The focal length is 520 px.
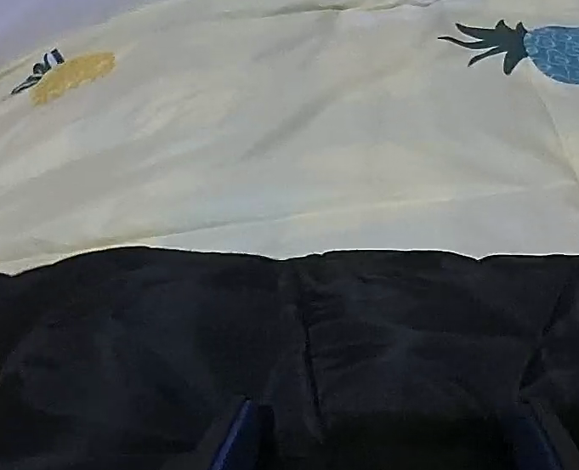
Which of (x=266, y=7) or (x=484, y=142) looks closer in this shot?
(x=484, y=142)

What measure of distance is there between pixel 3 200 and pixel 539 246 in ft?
1.31

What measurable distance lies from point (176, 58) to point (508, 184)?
363 millimetres

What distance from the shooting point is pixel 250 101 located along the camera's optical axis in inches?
15.48

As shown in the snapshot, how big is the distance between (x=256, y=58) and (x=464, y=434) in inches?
15.65

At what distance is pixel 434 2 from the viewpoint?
45.7 cm

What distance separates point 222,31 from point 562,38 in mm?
329

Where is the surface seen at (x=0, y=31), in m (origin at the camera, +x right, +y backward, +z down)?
(-0.432, -0.639, -0.297)

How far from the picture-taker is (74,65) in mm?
571

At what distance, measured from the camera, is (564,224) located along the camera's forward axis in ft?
0.74

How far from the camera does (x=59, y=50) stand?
0.62 meters

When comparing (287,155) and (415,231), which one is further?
(287,155)

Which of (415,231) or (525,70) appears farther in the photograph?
(525,70)

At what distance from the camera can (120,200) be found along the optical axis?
339 mm

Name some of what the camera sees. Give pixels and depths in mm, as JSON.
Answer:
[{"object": "black garment", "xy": [430, 336], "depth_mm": 145}]

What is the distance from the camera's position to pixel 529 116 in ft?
0.98

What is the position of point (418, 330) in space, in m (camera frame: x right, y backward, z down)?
(0.037, -0.148, 0.028)

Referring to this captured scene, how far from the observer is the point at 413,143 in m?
0.30
